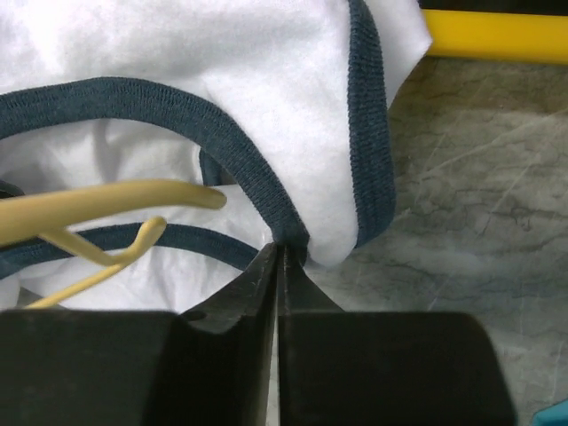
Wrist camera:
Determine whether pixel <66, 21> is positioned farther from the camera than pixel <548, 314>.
no
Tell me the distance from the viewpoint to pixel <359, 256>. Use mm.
It's roughly 192 mm from the lens.
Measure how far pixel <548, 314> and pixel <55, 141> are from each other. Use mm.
approx 255 mm
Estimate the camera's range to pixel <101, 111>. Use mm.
That's 141 mm.
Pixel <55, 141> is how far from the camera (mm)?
About 159 mm from the camera.
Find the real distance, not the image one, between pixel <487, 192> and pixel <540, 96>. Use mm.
They're about 51 mm apart.
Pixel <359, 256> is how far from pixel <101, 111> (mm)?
Roughly 142 mm in a straight line.
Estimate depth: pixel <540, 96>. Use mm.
165 mm.
